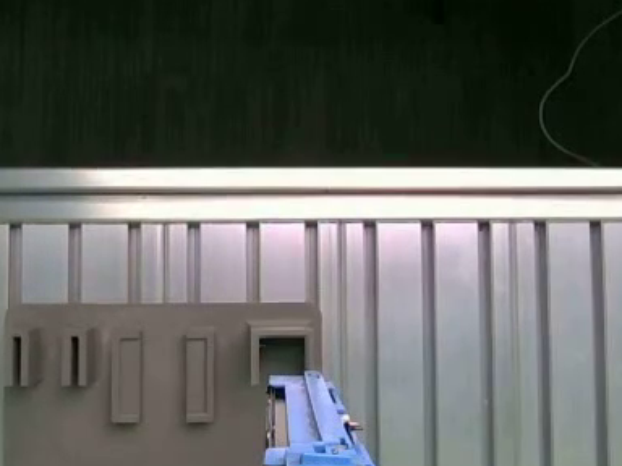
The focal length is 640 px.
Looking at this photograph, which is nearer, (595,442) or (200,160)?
(595,442)

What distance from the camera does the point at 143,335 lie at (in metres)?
0.409

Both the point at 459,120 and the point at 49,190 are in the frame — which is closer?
the point at 49,190

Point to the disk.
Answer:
(315,450)

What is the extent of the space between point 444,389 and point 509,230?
0.389 feet

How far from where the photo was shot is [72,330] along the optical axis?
1.298 ft

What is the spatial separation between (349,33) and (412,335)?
3.183 feet

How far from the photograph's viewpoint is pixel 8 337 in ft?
1.266

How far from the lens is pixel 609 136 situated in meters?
1.335

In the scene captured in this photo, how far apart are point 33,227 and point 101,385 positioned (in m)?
0.115

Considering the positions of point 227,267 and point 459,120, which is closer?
point 227,267

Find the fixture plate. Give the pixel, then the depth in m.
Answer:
(151, 458), 0.407 m

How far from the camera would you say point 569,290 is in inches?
17.85

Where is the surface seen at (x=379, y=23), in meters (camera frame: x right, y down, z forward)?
(0.137, -0.421, 1.296)

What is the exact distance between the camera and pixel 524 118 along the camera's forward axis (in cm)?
131.8

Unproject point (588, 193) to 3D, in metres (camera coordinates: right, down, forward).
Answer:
(0.193, -0.028, 0.456)

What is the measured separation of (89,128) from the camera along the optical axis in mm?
1231

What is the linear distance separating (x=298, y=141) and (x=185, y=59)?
0.277 metres

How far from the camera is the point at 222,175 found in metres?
0.431
